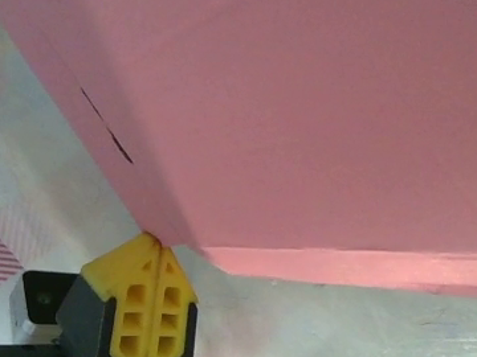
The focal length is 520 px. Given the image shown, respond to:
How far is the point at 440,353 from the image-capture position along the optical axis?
0.653 feet

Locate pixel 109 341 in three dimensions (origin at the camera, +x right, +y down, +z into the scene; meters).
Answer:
(-0.057, 0.074, 0.238)

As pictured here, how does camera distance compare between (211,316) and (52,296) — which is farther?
(211,316)

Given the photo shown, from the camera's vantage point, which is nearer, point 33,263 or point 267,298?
point 267,298

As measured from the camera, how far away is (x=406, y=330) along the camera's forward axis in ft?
0.677

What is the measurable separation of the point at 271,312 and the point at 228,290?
0.110ft

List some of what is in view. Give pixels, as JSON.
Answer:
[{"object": "card", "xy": [345, 68]}]

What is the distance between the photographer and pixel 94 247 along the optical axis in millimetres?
433

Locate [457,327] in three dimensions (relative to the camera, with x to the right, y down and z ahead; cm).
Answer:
(8.2, 5.6, 18.3)

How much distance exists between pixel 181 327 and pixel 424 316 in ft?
0.397

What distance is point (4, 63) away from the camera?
0.342m

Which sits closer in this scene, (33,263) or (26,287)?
(26,287)

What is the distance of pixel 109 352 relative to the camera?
23.7 cm

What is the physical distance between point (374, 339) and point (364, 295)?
2.8 cm

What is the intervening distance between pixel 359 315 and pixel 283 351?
90 mm

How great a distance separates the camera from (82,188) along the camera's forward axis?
37.3 centimetres

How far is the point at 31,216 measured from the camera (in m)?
0.512

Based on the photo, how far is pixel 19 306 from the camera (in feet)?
1.050
